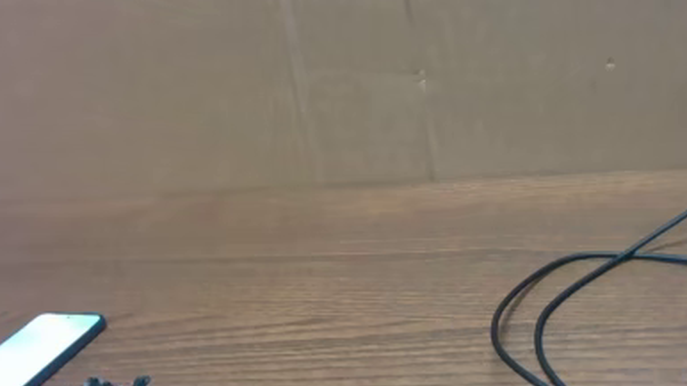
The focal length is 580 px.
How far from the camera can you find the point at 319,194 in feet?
2.254

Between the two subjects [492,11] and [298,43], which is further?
[298,43]

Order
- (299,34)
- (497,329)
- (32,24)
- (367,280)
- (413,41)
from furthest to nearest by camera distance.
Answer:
(32,24), (299,34), (413,41), (367,280), (497,329)

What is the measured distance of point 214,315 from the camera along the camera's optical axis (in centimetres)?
49.6

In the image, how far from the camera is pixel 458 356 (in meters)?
0.376

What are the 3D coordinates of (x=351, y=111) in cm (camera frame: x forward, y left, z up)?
(64.5, -1.1, 9.0)

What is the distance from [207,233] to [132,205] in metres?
0.189

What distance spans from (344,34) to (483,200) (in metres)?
0.225

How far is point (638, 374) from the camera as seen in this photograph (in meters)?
0.321

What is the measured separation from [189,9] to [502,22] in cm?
34.3

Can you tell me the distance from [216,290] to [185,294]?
0.029 m

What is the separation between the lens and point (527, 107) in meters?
0.572

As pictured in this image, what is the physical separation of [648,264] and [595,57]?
0.713 feet

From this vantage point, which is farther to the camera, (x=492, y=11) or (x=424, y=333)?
(x=492, y=11)

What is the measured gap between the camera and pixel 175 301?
534mm

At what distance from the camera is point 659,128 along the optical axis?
1.744 ft

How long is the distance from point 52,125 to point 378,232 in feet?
1.613

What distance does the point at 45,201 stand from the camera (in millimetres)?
879

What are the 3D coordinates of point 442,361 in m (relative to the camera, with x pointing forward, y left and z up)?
(0.376, -0.066, -0.112)

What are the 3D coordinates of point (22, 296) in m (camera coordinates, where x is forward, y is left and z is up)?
(0.616, 0.316, -0.103)

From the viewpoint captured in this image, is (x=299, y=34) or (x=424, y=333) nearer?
(x=424, y=333)

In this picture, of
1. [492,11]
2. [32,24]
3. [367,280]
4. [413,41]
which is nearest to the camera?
[367,280]

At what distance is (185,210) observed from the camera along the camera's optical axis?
2.407 ft
